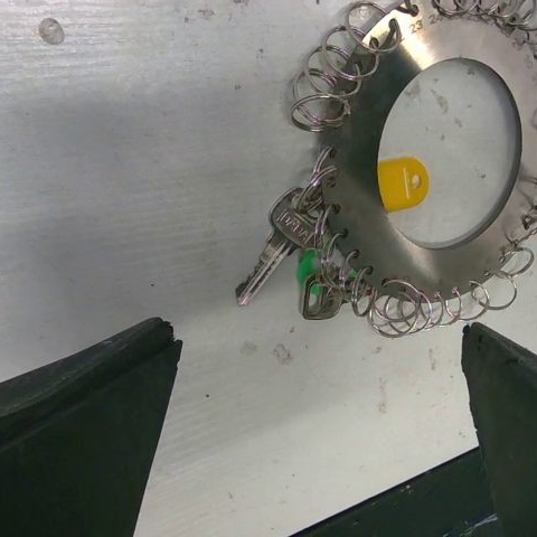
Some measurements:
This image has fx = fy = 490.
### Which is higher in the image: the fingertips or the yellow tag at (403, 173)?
In the image, the yellow tag at (403, 173) appears higher than the fingertips.

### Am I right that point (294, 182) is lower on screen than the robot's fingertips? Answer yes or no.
No.

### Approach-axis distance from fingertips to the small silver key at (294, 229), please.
Approx. 5.9 centimeters.

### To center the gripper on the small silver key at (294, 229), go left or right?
That's left.

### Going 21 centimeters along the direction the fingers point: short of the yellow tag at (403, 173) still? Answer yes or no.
no

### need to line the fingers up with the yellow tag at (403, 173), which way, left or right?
I'm going with right.

